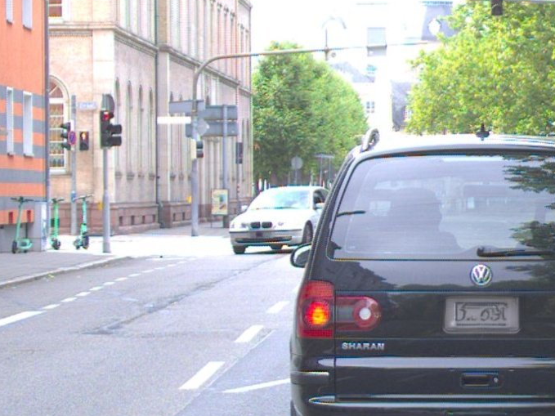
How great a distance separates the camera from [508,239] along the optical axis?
12.0 m

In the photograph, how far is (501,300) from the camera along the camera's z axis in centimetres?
1183

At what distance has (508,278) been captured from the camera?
1189 centimetres

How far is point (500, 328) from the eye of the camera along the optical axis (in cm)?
1189

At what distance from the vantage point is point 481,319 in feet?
39.1

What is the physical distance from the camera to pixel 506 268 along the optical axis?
1188 centimetres

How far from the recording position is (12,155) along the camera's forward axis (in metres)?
55.7
